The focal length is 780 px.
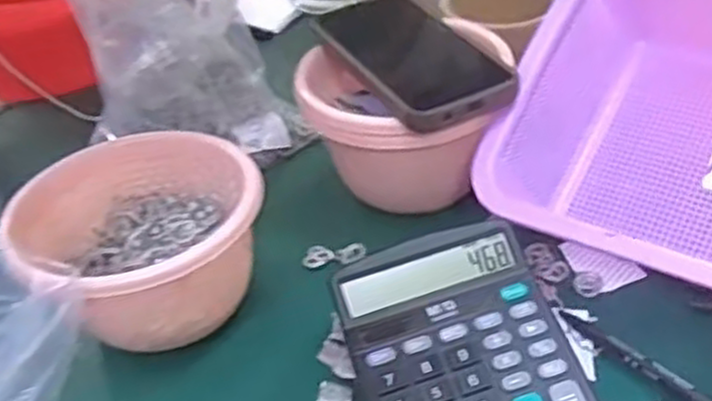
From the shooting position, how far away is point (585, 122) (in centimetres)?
55.4

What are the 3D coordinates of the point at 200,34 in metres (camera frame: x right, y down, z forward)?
(-0.101, -0.109, 0.556)

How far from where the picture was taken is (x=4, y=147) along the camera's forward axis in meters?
0.756

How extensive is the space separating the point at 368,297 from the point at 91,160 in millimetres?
207

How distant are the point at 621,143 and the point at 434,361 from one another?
24.0 cm

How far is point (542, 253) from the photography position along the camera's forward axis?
1.703 feet

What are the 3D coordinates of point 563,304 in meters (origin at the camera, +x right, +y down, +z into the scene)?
(0.133, 0.066, 0.479)

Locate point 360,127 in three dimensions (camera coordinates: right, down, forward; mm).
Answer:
(5, -45, 517)

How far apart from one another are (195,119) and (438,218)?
0.650 ft

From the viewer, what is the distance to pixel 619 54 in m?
0.562

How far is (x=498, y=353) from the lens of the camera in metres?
0.418

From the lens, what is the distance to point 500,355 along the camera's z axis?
1.370ft

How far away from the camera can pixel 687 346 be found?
1.448 ft

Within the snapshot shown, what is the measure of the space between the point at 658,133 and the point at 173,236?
34.7 cm

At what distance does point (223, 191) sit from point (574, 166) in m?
0.244

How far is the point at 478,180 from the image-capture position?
48.3cm

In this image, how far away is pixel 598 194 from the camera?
0.546 metres
